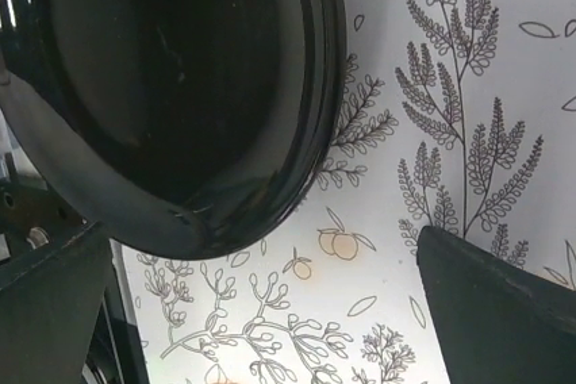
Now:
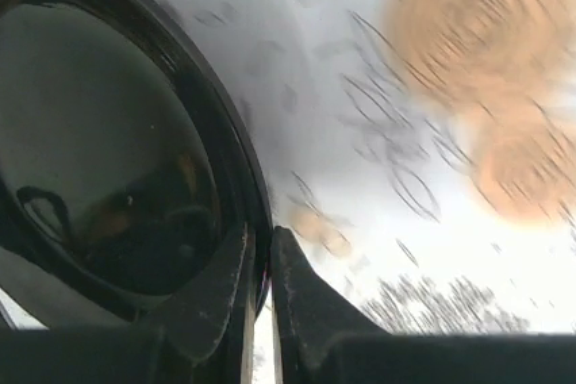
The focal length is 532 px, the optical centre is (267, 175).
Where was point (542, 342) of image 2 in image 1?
on the gripper
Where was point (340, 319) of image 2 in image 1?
on the gripper
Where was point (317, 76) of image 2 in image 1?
out of view
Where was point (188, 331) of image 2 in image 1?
on the gripper
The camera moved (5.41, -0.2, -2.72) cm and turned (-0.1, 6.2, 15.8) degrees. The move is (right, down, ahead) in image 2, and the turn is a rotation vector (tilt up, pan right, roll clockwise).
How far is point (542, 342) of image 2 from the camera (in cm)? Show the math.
Same point in image 1: it moves with the camera, so can't triangulate
Depth by eye: about 3.4 cm
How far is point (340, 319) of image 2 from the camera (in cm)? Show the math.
Same point in image 1: it moves with the camera, so can't triangulate
Depth by eye: about 8.3 cm
